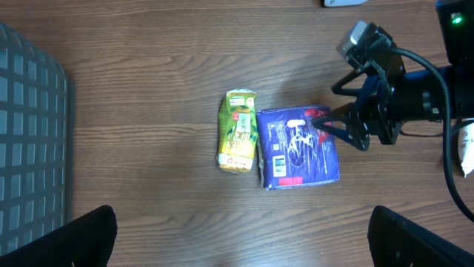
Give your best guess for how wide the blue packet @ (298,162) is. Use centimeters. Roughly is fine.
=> 12 centimeters.
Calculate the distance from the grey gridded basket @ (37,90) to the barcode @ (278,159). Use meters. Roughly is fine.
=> 0.36 meters.
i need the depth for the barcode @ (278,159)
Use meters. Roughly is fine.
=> 0.38 meters.
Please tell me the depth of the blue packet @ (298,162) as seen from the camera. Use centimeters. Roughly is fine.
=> 38 centimeters.
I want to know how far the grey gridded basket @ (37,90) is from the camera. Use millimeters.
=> 328 millimeters.
